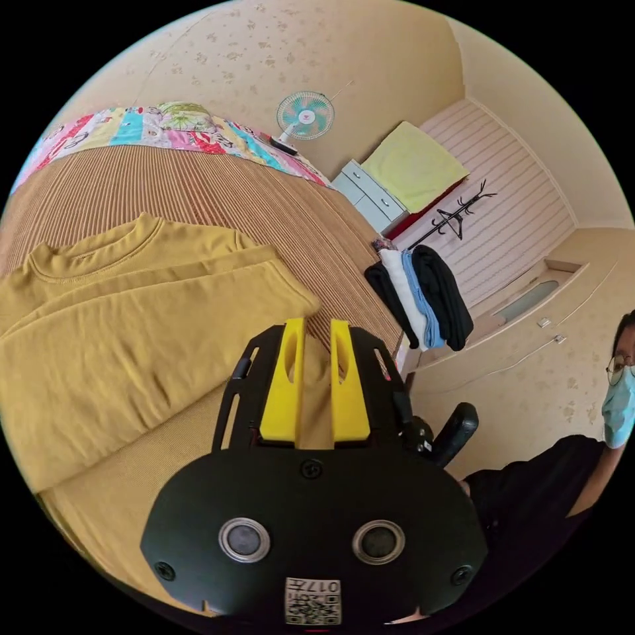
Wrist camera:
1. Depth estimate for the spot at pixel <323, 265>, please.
Close to 54.0 centimetres.
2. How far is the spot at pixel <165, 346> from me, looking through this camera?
The spot at pixel <165, 346> sits about 16.4 centimetres away.
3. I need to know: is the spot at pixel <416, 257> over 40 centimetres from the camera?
yes
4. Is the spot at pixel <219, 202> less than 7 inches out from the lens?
no
